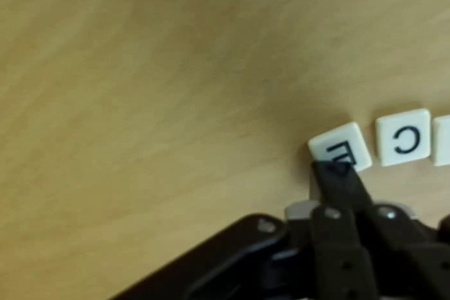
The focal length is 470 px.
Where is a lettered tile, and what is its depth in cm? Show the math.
Location: (403, 129)
Opposite edges: (377, 143), (430, 132)
Size in the image = √((430 − 377)² + (143 − 132)²) = 54 px
True size ≈ 1.9 cm
Depth = focal length × true size / size in the image = 470 × 1.9 / 54 = 16.5 cm
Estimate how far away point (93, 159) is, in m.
0.163
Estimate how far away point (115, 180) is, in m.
0.167
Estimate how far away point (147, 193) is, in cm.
17.1
